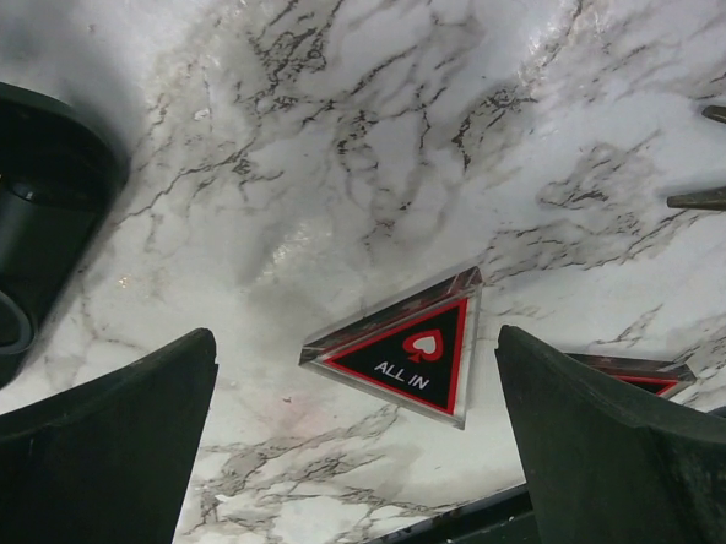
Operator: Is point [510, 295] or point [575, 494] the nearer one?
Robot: For point [510, 295] versus point [575, 494], closer to the camera is point [575, 494].
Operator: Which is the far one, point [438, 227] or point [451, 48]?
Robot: Of the pair point [438, 227] and point [451, 48], the one farther out is point [438, 227].
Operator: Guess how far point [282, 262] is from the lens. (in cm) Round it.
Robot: In camera coordinates, point [282, 262] has a depth of 16 cm.
